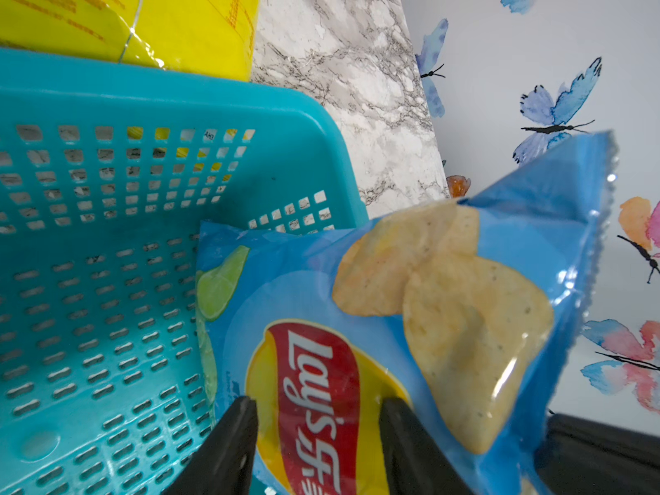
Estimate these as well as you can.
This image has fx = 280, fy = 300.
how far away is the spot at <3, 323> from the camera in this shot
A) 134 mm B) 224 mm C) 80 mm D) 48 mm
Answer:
A) 134 mm
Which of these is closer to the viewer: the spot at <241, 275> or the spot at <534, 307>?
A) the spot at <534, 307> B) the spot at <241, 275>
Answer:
A) the spot at <534, 307>
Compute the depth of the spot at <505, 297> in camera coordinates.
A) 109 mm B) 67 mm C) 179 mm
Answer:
B) 67 mm
